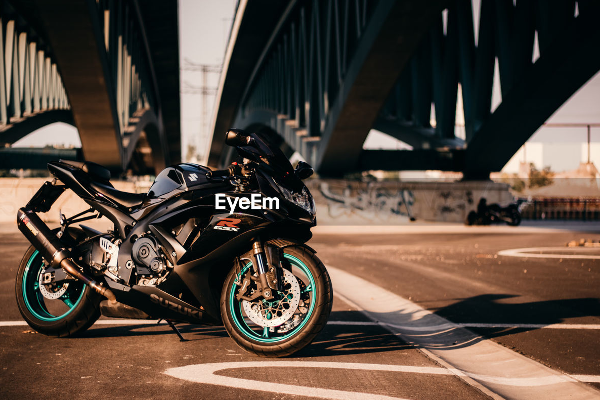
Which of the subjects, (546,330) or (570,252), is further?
(570,252)

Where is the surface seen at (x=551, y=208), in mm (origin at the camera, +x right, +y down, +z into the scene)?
(14689, 474, 30678)

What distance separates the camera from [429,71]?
23801 mm

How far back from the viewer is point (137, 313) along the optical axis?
3753mm

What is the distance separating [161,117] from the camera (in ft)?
173

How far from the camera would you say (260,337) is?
360 centimetres

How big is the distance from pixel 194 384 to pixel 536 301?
4509mm

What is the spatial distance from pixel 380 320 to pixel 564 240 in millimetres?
12781

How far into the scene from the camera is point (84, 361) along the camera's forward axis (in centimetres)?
354

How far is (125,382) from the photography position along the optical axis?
10.2 feet

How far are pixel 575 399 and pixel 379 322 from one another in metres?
2.09

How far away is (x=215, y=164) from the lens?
74.4m

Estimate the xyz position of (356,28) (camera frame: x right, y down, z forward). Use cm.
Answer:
(188, -569, 1734)

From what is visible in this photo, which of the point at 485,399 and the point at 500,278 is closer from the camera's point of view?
the point at 485,399

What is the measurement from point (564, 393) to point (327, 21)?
2022cm

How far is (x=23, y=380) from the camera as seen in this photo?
3142mm

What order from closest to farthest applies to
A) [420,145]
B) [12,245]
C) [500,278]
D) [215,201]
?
[215,201] < [500,278] < [12,245] < [420,145]

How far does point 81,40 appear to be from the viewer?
1685 cm

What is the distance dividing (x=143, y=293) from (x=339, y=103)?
53.0 ft

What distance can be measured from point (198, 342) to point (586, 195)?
3548 centimetres

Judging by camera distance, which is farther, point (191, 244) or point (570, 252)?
point (570, 252)

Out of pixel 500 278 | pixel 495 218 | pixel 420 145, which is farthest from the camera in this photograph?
pixel 420 145

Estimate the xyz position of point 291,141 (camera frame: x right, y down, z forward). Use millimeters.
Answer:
(-437, -3048, 27413)
